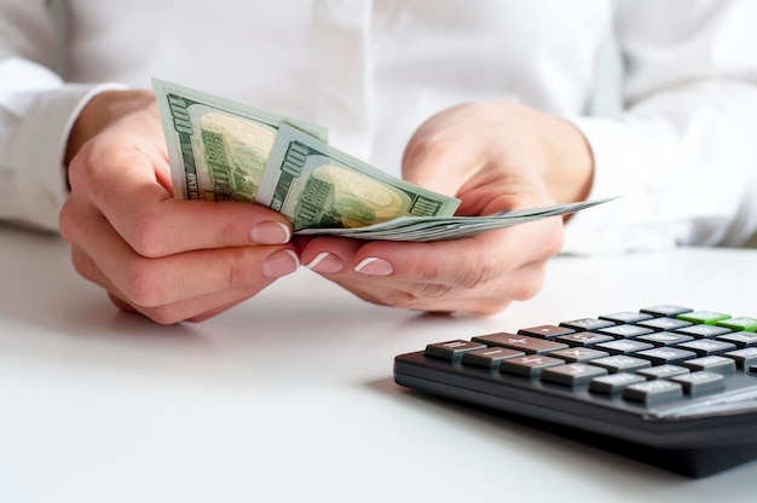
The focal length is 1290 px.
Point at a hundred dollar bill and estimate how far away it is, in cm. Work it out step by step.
Position in the image: (450, 224)
Edges: (300, 233), (614, 197)
Size in the image = √((614 - 300)² + (233 - 197)²) = 316 px
Real size ≈ 11.9 cm
Distance from the camera = focal length · real size / size in the image = 1290 · 11.9 / 316 = 48.6 cm
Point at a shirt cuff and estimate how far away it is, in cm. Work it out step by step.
Position in the image: (47, 151)
Edges: (25, 221), (68, 84)
Size in the image = √((68 - 25)² + (221 - 84)²) = 144 px
Real size ≈ 8.1 cm
Distance from the camera = focal length · real size / size in the image = 1290 · 8.1 / 144 = 72.6 cm
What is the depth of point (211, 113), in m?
0.476
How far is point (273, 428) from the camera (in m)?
0.425
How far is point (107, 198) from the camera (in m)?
0.528
